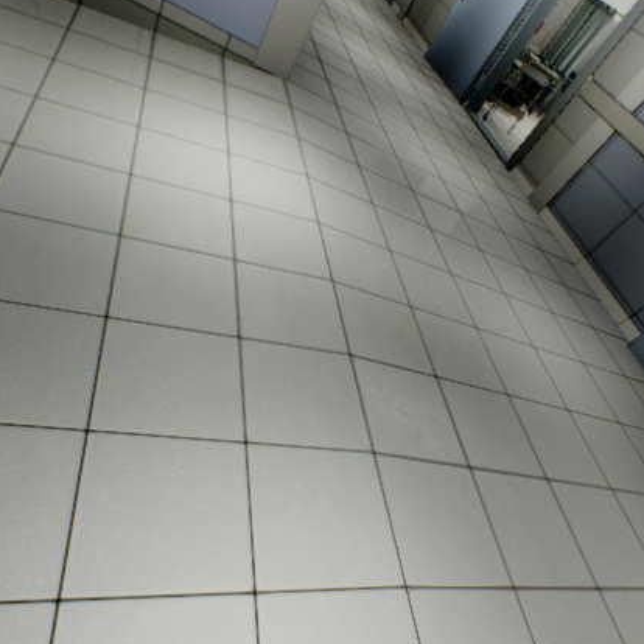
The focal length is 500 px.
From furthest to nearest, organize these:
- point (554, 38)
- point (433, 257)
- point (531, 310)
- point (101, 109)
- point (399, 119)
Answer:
point (554, 38) > point (399, 119) > point (531, 310) > point (433, 257) > point (101, 109)

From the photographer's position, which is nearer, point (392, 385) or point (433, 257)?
point (392, 385)

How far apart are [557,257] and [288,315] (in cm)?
352

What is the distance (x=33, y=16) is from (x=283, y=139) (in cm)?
171

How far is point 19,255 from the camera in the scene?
6.29 ft

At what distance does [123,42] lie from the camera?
3609 mm

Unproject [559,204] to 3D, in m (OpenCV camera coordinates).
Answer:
(2.44, -1.17, 5.30)

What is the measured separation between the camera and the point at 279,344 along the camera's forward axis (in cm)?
210

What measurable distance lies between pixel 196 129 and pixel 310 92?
1616 millimetres

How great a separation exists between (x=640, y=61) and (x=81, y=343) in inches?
219

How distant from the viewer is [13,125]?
2.48 m

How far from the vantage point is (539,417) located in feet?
8.69

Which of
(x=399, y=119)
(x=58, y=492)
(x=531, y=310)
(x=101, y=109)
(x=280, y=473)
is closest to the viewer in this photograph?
(x=58, y=492)

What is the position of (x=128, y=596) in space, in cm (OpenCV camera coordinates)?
(-51, 72, 123)

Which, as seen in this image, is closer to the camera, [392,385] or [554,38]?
[392,385]

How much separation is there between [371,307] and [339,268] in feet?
0.93

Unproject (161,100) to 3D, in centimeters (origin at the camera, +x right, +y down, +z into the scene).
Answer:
(-99, -134, 323)

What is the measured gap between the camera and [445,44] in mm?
7754

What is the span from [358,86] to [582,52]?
6586mm

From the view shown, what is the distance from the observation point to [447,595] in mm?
1578

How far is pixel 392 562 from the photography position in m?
1.57

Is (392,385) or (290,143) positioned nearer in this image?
(392,385)

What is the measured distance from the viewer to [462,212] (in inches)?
169
